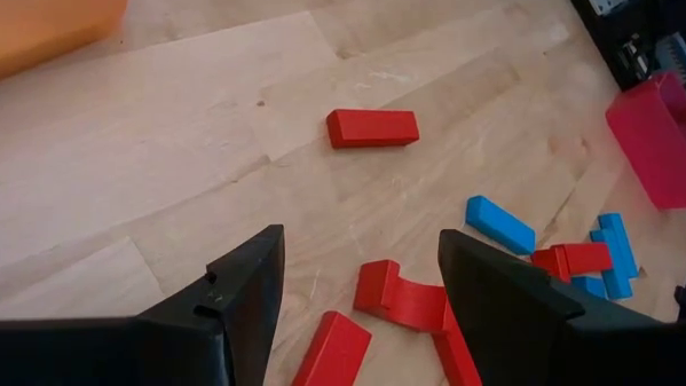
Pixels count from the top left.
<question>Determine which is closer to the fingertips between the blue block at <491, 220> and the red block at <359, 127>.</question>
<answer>The red block</answer>
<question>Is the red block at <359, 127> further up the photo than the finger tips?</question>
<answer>Yes</answer>
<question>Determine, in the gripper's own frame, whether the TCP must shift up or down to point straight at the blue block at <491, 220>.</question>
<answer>Down</answer>
